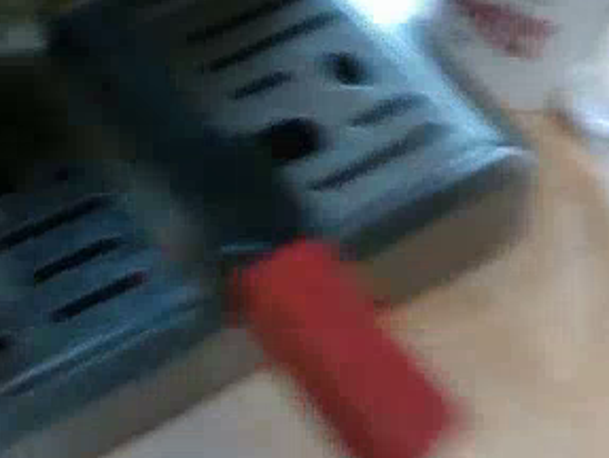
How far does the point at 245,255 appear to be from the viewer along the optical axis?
10.00 inches

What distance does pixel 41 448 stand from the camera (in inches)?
15.12

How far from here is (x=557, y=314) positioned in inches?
20.38

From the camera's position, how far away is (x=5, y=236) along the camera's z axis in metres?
0.406

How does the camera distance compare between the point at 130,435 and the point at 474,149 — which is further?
the point at 474,149

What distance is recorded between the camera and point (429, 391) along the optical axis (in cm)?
24.9

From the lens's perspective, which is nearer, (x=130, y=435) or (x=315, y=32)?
(x=130, y=435)

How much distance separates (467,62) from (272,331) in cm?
34.1

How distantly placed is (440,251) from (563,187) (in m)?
0.102

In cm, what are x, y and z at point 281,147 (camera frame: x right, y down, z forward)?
(-0.8, -2.9, 46.3)

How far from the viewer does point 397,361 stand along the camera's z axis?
0.822ft

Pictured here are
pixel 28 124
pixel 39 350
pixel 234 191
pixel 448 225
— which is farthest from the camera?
pixel 448 225

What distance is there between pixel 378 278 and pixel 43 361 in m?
0.132

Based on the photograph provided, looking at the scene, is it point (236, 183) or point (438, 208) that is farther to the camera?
point (438, 208)

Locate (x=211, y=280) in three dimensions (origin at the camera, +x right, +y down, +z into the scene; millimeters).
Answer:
(-19, 10, 257)

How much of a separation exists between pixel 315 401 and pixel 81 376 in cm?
15.6

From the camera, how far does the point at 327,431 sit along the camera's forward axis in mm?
247

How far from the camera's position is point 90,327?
395 mm

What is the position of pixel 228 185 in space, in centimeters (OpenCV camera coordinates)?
(-1.5, -0.9, 25.9)

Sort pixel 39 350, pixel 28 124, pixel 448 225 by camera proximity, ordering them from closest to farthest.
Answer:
pixel 39 350, pixel 28 124, pixel 448 225

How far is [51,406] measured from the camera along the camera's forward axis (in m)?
0.381

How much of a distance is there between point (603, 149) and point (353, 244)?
18.2 cm

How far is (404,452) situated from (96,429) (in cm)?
18.4
